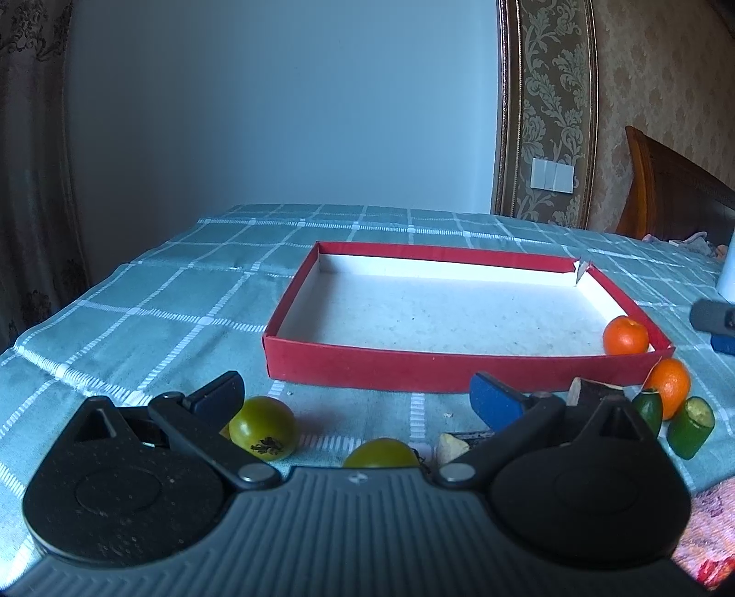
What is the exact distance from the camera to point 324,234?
1.708 ft

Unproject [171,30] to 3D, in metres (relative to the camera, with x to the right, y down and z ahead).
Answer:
(-0.505, -0.708, 0.616)

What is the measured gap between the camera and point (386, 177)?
34.68 inches

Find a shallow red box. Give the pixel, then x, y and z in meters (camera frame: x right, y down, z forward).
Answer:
[459, 367], at (0.060, 0.045, 0.193)

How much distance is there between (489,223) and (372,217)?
0.229 metres

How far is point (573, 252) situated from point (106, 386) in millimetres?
635

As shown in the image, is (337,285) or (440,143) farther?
(440,143)

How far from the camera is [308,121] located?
79.5 cm

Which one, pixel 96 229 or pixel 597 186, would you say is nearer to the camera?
pixel 96 229

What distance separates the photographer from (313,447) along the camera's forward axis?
0.169 m

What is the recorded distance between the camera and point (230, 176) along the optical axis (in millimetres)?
822

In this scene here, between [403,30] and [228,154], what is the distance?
0.575 metres

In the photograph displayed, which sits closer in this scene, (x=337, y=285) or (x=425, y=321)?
(x=425, y=321)

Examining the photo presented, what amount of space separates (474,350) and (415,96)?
0.788 metres

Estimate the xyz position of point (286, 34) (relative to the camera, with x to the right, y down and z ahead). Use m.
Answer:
(-0.184, -0.665, 0.687)

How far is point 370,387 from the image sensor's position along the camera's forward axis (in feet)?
0.682

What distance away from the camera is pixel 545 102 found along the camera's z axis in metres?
0.771

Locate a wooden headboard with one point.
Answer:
[675,188]

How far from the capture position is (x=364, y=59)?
74.1 centimetres
